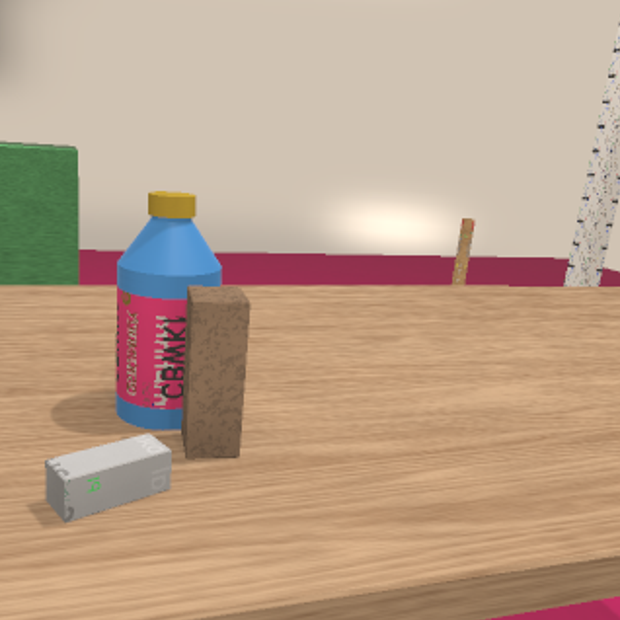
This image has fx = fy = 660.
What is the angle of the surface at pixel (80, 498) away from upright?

0°.

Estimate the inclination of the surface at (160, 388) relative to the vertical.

0°.

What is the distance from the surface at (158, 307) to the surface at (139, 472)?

11 cm.

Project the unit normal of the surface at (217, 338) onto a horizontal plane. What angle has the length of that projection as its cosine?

0°.

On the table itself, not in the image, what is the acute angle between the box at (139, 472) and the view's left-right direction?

43°.

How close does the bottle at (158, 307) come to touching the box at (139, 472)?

5 cm.

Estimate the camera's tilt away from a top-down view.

75°.

